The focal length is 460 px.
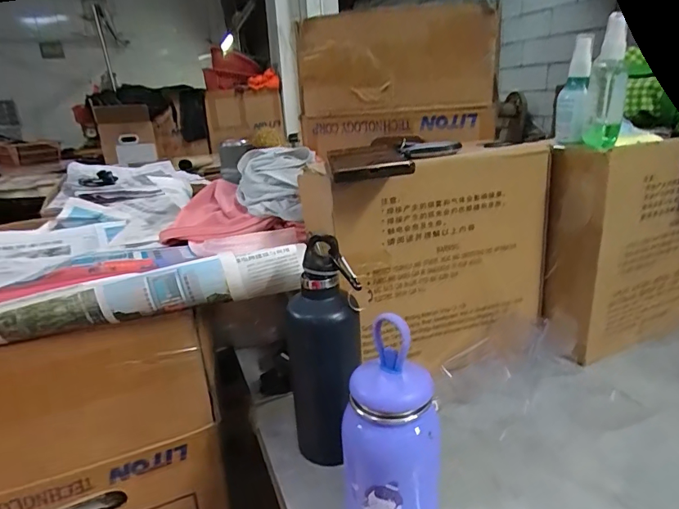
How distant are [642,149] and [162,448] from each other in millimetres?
647

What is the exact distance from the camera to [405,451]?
319mm

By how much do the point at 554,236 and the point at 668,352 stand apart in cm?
21.5

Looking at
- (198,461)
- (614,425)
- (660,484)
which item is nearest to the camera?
(660,484)

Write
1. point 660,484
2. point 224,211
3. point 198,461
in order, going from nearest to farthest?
point 660,484, point 198,461, point 224,211

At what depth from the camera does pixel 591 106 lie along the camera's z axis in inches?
21.30

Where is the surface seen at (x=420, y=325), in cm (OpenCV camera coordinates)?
(10.0, 8.7, 56.5)

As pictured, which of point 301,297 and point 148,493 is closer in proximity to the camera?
point 301,297

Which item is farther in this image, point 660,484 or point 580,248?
point 580,248

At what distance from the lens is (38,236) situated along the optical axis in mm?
803

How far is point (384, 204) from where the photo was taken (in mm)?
500

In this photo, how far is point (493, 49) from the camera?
705 millimetres

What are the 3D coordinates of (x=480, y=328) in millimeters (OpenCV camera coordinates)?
(183, 96, 598)

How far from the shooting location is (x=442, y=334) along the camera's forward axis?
0.58 m

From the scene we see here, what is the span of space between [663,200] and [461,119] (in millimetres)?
305

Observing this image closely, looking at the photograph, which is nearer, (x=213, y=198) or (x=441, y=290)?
(x=441, y=290)

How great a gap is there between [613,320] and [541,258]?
0.12 meters

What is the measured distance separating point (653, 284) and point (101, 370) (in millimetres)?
683

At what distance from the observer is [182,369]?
51.5cm

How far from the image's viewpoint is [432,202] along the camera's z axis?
1.696 feet

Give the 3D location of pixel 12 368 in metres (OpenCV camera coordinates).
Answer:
(-0.318, 0.111, 0.448)

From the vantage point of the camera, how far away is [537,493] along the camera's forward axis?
0.42m

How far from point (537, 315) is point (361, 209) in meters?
0.30
